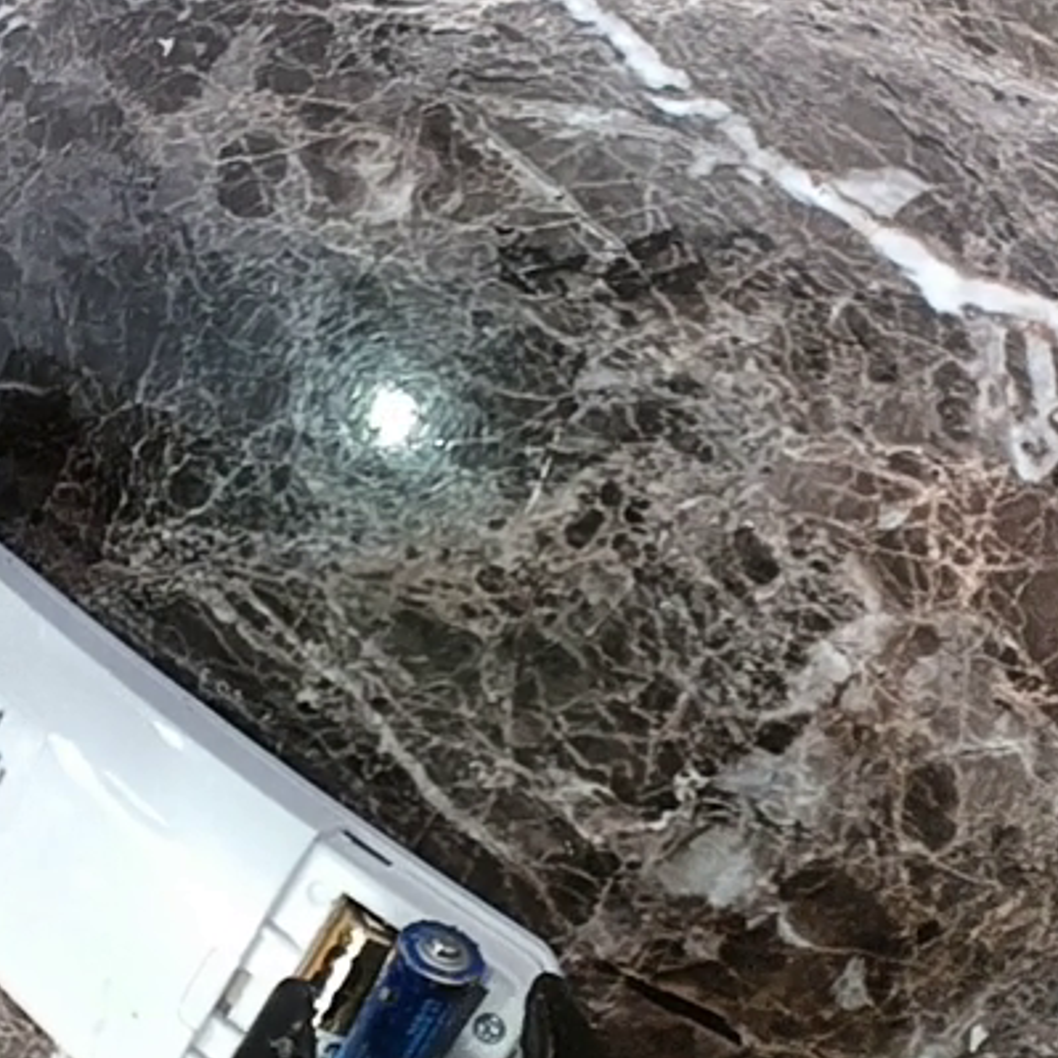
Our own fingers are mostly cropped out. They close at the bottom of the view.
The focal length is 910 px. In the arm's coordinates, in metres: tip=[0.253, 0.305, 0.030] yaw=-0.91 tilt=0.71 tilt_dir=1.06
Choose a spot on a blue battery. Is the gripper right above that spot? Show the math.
Blue battery: at (425, 995)
Going straight down, the gripper lands at: (421, 1012)
Gap right in the image ~ 0.000 m
Gap up in the image ~ 0.002 m
Image right, in the arm's axes = (cos(yaw), sin(yaw)) = (cos(-0.91), sin(-0.91)) = (0.614, -0.790)
Image up, in the arm's axes = (-sin(yaw), cos(yaw)) = (0.790, 0.614)
Move = gap right * image right + gap up * image up = 0.000 * (0.614, -0.790) + 0.002 * (0.790, 0.614) = (0.002, 0.001) m
New position = tip + move = (0.253, 0.305) + (0.002, 0.001) = (0.255, 0.306) m
Length of the move = sqrt(0.002**2 + 0.001**2) = 0.002 m
Lined up (within 0.02 m)? 0.002 < 0.02, so yes
